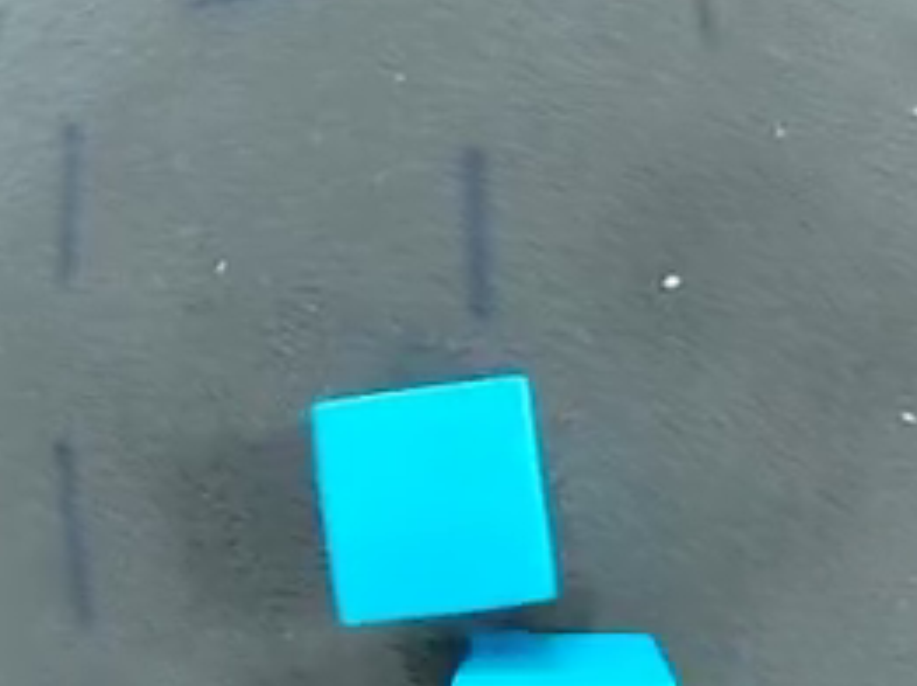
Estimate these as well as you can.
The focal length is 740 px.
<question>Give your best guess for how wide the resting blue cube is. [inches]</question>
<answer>1.2</answer>
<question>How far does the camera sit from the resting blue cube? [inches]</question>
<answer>3.7</answer>
